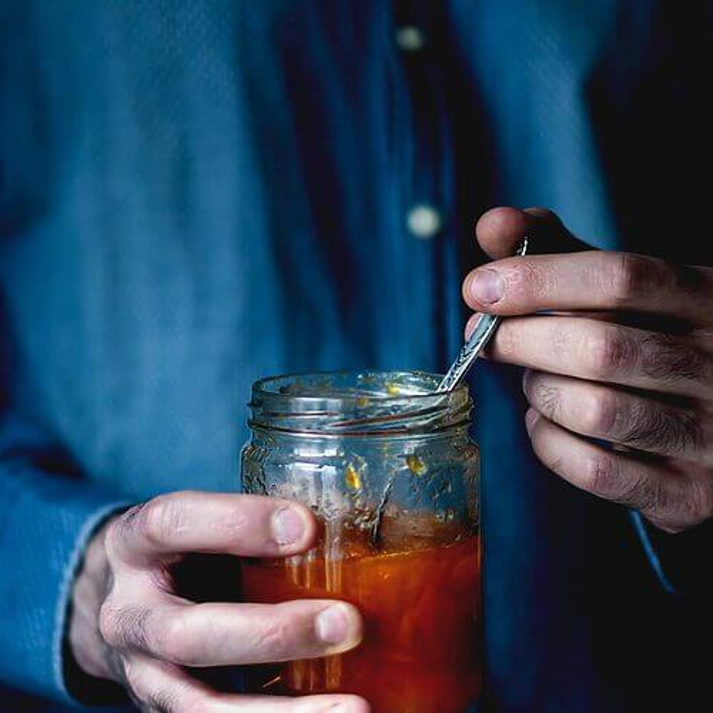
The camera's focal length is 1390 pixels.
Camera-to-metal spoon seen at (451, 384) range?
0.440 meters.
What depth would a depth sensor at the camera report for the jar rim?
0.418 meters.
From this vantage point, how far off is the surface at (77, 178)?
0.589 meters.
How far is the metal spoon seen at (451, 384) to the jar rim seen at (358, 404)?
0.037 meters.
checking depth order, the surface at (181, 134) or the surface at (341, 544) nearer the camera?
The surface at (341, 544).
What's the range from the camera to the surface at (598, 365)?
0.445 meters.
